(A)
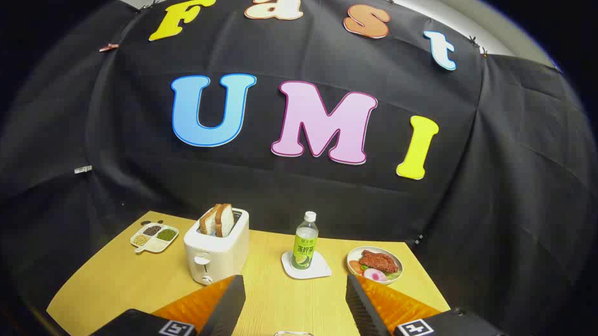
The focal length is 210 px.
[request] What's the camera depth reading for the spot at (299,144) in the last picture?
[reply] Looks like 71.8 cm.
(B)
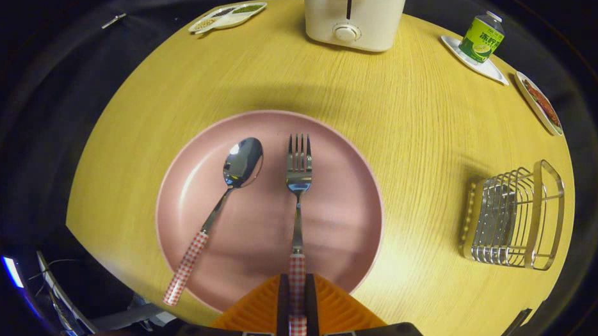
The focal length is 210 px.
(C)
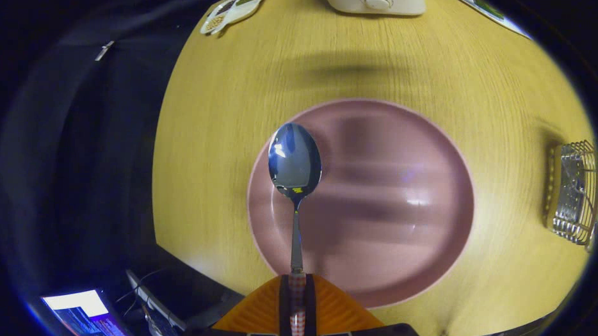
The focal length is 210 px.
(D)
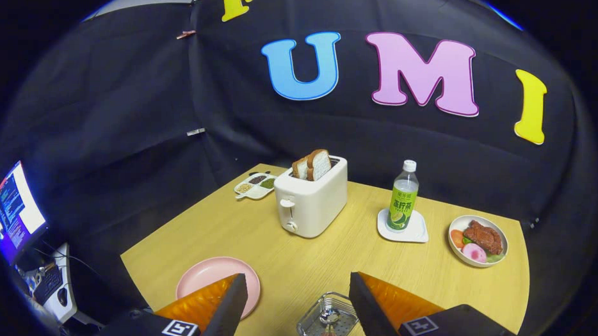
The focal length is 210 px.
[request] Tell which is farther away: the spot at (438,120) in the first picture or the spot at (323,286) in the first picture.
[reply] The spot at (438,120) in the first picture is further away.
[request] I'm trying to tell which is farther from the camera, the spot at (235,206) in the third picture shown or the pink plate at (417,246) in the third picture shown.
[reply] I think the spot at (235,206) in the third picture shown.
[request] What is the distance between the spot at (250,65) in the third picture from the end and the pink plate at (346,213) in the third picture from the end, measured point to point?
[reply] Looks like 25.0 cm.
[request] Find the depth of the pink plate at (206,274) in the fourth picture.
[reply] Looks like 39.7 cm.
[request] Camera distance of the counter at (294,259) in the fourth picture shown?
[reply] About 44.6 cm.
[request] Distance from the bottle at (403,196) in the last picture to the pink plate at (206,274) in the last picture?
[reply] About 51.3 cm apart.
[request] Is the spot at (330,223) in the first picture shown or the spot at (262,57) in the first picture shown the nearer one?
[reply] The spot at (262,57) in the first picture shown is closer to the camera.
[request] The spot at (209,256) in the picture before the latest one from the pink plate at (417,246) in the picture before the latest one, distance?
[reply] That's roughly 28.3 cm.
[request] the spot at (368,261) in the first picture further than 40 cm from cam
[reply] Yes.
